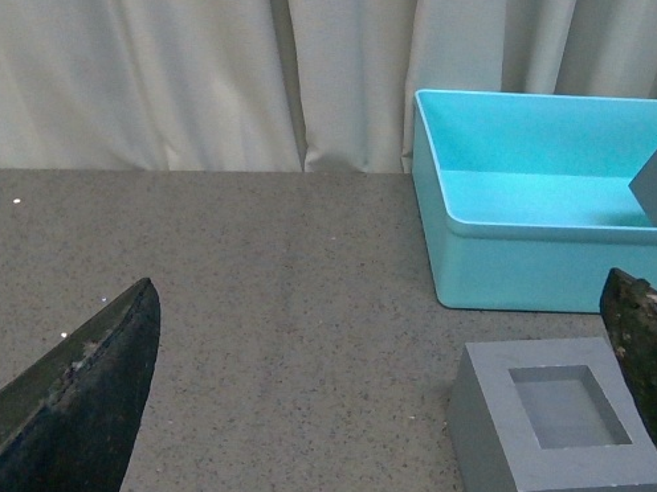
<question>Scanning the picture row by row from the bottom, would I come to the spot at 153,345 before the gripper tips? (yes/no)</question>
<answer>Yes.</answer>
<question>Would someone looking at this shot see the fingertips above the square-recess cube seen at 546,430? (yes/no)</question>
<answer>Yes.</answer>
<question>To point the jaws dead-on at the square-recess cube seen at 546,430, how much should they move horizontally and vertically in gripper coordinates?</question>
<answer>Go 0.113 metres right and 0.192 metres down.</answer>
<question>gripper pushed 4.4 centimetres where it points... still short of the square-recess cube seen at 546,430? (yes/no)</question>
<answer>yes</answer>
